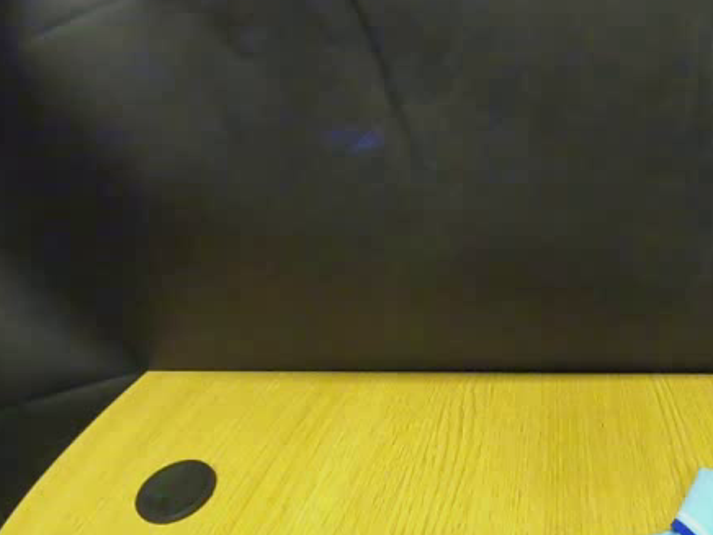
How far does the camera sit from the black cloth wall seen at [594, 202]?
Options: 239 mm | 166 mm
239 mm
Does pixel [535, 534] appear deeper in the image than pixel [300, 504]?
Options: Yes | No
No
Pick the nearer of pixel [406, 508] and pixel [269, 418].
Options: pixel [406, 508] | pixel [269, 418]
pixel [406, 508]
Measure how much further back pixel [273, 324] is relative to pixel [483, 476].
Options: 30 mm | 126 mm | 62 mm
126 mm
